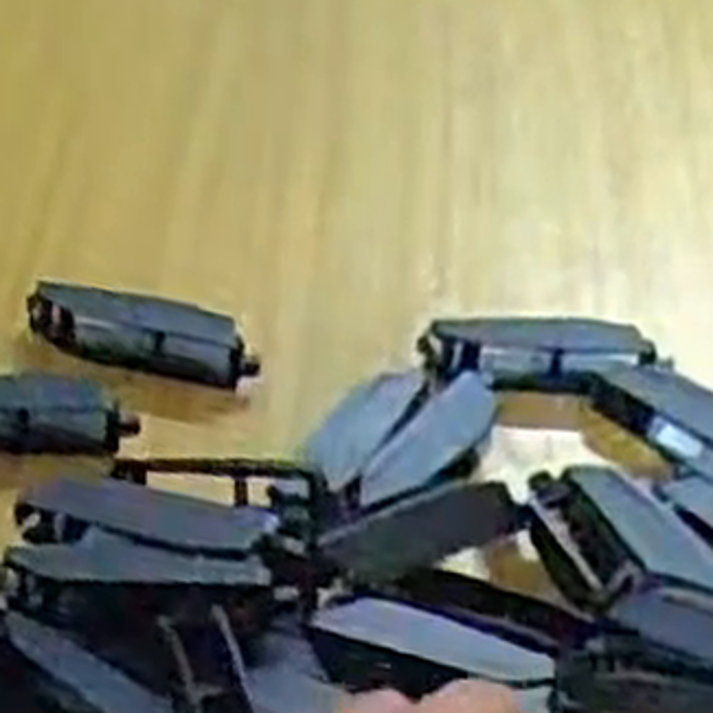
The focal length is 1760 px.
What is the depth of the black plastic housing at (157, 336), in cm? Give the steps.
Edges: (26, 308), (256, 357)
True size ≈ 7.3 cm
Size in pixels = √((256 - 26)² + (357 - 308)²) = 235 px
Depth = focal length × true size / size in pixels = 1760 × 7.3 / 235 = 54.7 cm
